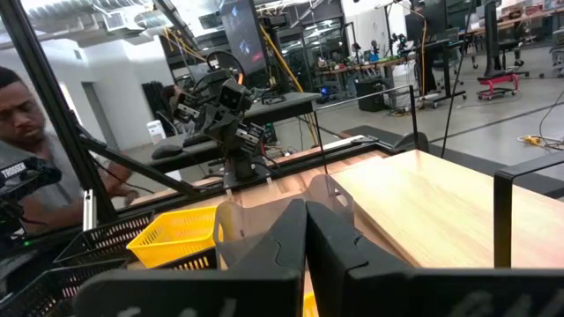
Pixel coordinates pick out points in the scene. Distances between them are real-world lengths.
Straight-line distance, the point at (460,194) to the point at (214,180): 61 cm.
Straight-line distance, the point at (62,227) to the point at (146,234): 43 cm.
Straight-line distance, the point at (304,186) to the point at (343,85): 428 cm.
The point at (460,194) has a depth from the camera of 39 cm.
